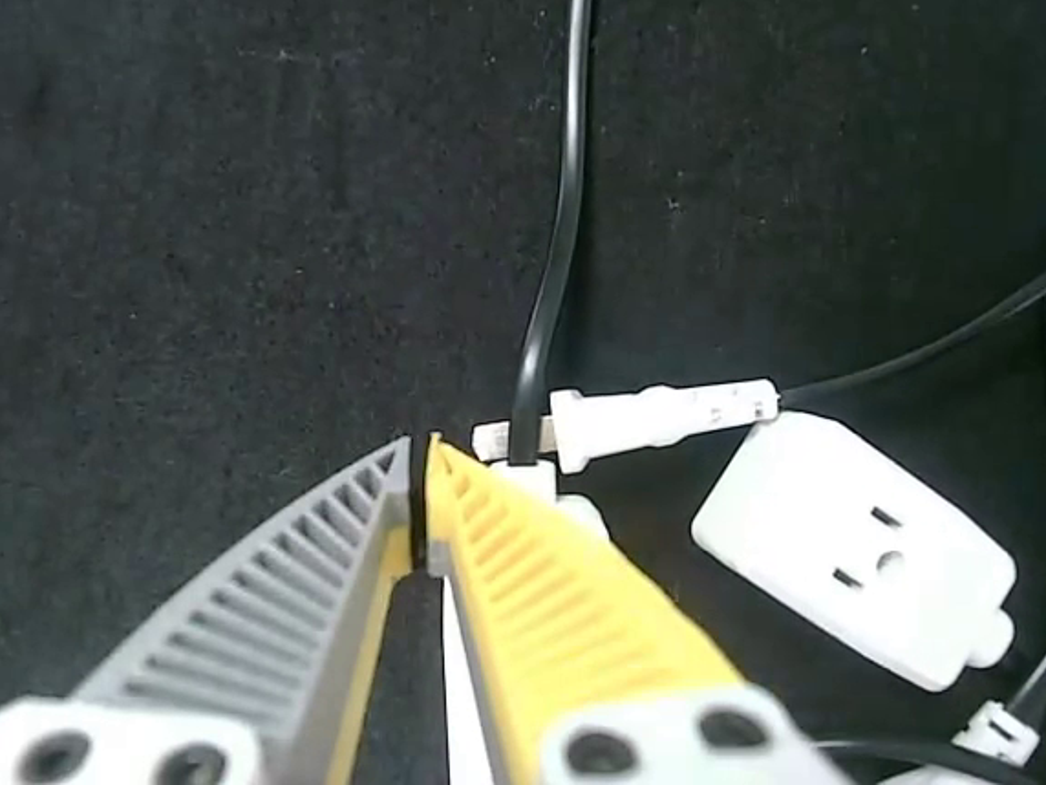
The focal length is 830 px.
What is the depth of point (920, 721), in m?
0.155
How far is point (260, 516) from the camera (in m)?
0.160
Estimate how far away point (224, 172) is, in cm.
16.5
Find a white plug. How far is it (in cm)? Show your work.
Position in the image: (812, 515)
Opposite edges: (732, 459), (1006, 645)
Size in pixels = sqrt((1006 - 732)^2 + (645 - 459)^2) = 331 px
Actual size: about 5.7 cm
Distance from the camera = focal length * actual size / size in pixels = 830 * 5.7 / 331 = 14.3 cm
